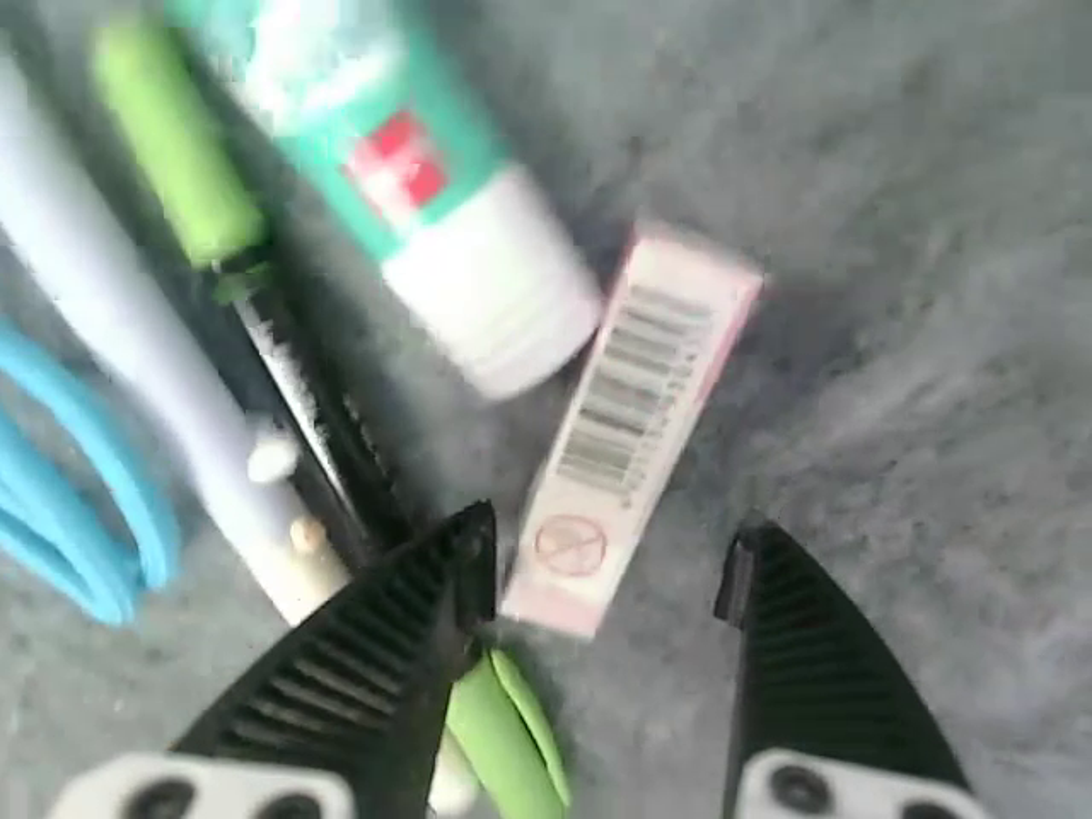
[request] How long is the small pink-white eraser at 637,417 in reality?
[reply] 6.1 centimeters
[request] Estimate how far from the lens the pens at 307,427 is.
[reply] 11.0 centimeters
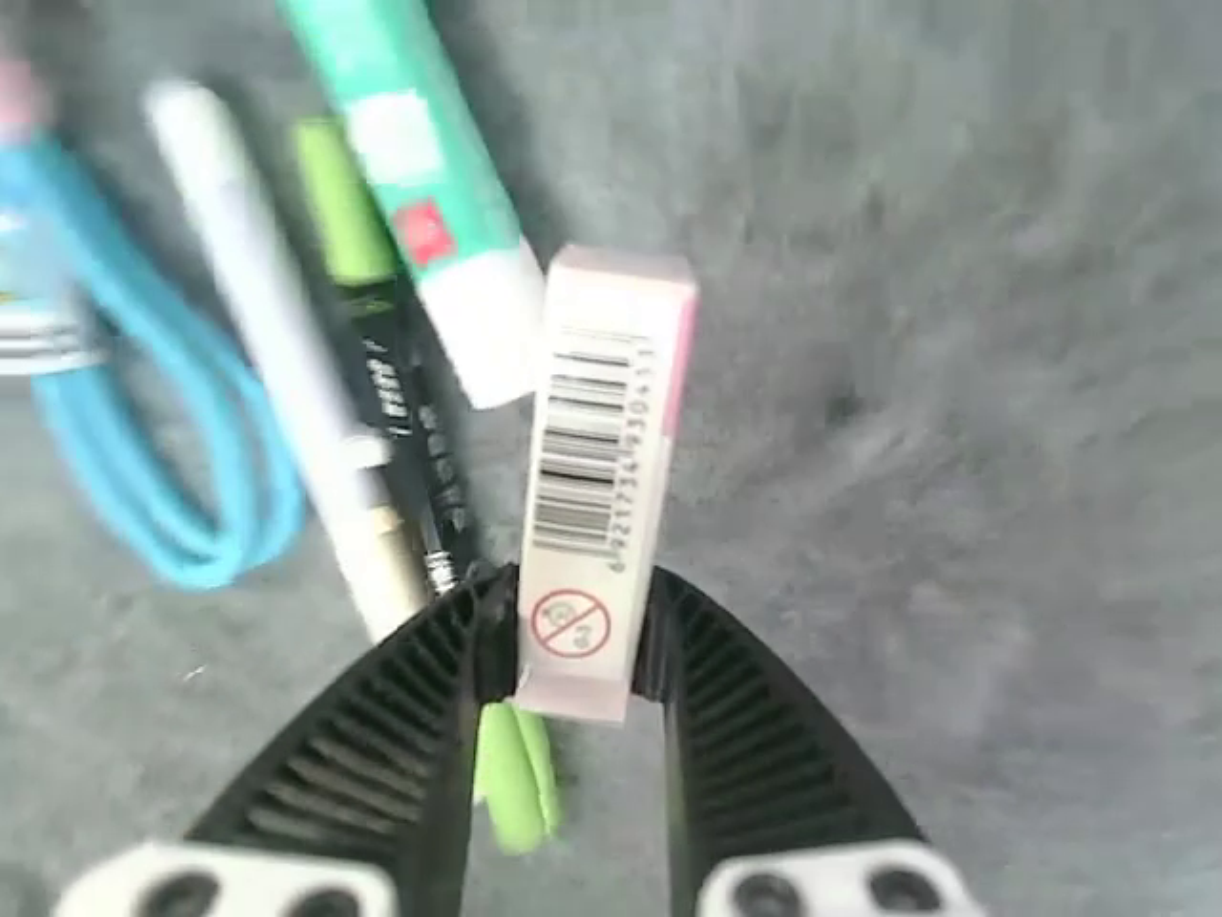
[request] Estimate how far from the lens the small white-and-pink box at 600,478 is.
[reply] 10.5 centimeters
